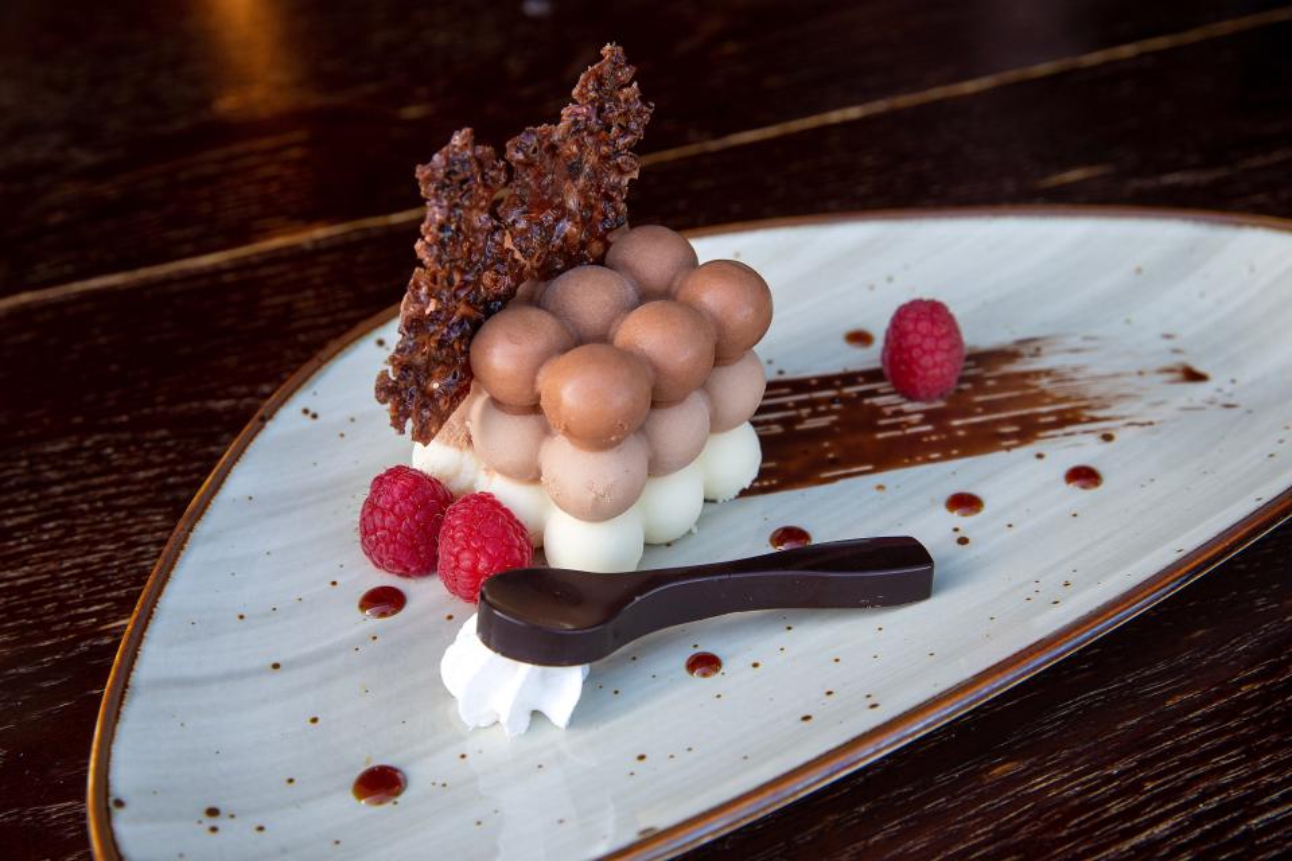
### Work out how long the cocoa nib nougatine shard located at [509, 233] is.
approx. 8.4 centimetres

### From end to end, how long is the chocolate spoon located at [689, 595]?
approx. 9.0 centimetres

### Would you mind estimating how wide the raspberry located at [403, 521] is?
approx. 1.6 centimetres

